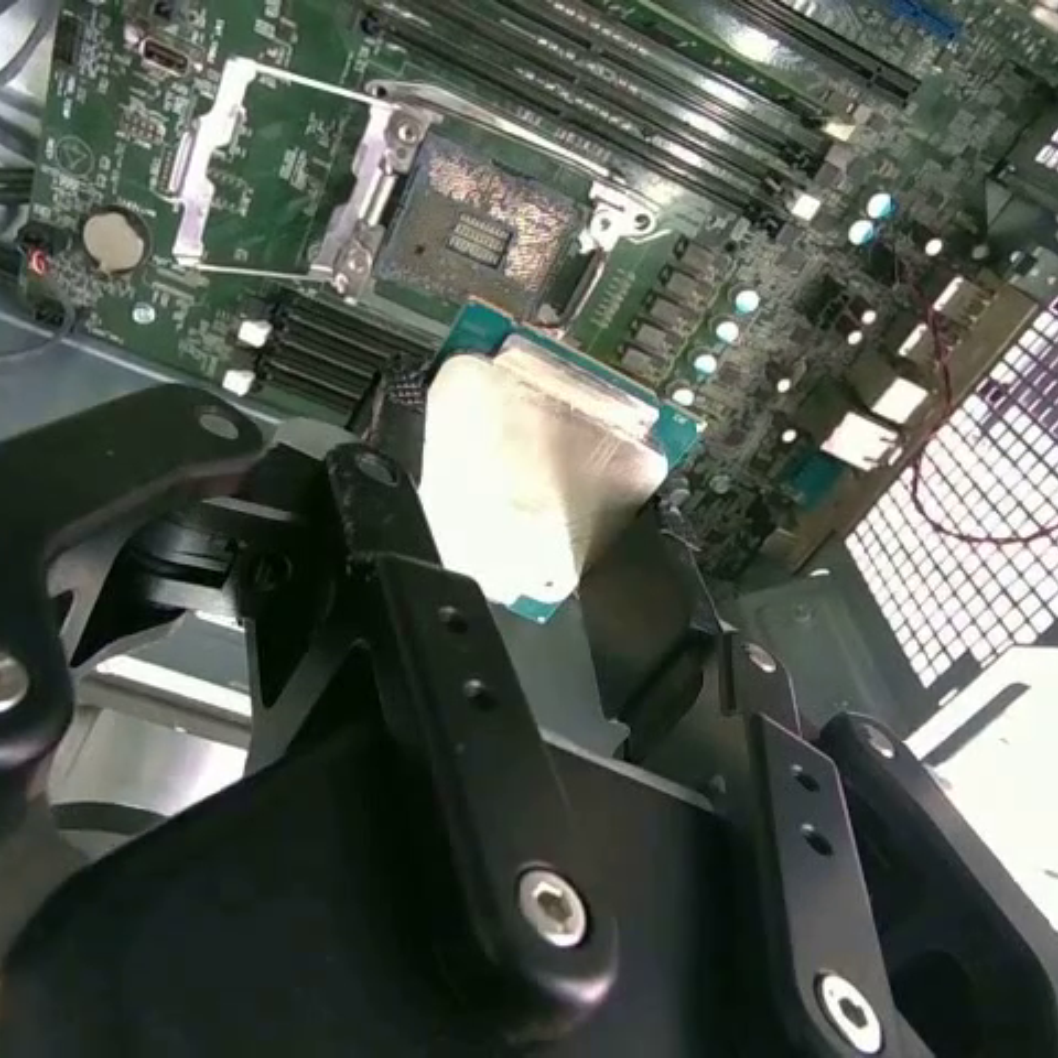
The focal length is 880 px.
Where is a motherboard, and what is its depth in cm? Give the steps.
Position in the image: (724, 197)
Edge pixels: (25, 288), (1001, 288)
Span in the image = 1001 - 25 = 976 px
Actual span: about 33.5 cm
Depth = focal length * actual span / span in the image = 880 * 33.5 / 976 = 30.2 cm
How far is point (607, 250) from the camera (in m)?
0.293
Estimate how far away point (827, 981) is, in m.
0.067
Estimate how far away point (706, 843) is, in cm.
8.5
